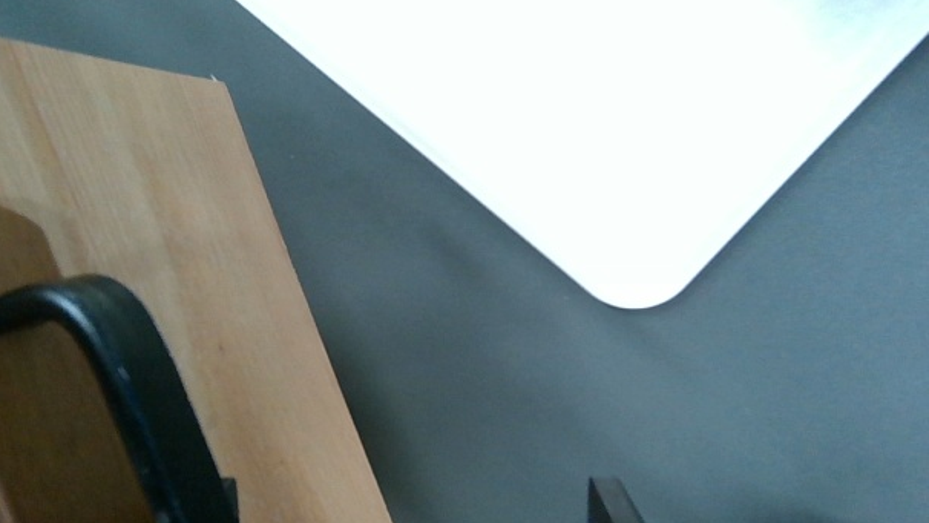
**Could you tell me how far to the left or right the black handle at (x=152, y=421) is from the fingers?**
left: 4.4 centimetres

